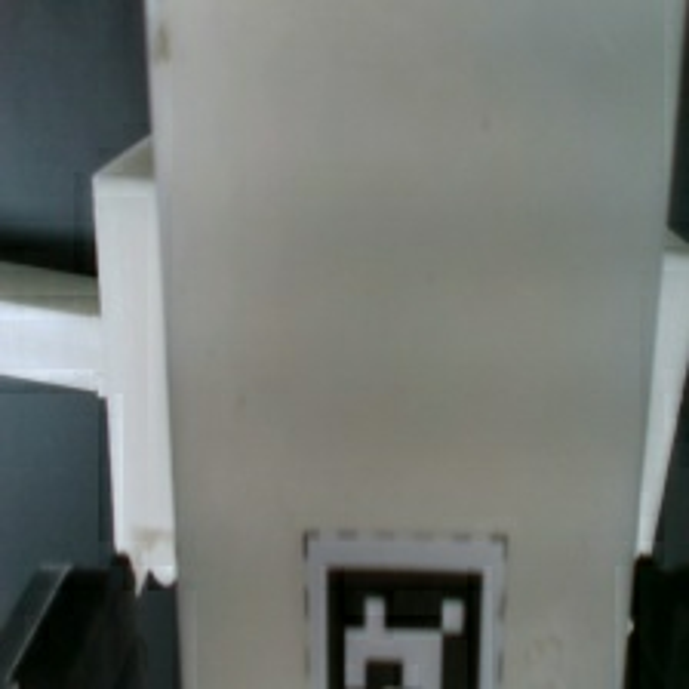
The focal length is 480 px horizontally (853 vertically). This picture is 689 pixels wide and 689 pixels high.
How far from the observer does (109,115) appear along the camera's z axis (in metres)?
0.226

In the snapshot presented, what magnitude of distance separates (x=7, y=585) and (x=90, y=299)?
0.124m

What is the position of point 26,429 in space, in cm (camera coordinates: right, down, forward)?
(-17.3, 2.7, 26.0)

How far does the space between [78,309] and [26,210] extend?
0.037m

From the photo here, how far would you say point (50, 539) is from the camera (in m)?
0.274

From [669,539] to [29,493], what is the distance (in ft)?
1.152

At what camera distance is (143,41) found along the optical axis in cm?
22.0

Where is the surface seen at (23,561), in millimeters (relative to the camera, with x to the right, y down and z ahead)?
(-186, 71, 277)

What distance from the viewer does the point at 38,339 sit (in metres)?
0.237

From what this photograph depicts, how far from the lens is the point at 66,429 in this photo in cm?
26.0

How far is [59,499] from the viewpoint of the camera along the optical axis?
0.268 metres

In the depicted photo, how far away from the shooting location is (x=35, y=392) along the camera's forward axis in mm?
256

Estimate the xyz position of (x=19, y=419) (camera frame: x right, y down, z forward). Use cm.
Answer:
(-17.6, 2.4, 25.9)

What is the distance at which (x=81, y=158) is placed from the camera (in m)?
0.231

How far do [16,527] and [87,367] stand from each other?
0.085 m

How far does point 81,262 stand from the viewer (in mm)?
242

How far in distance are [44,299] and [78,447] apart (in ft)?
0.165
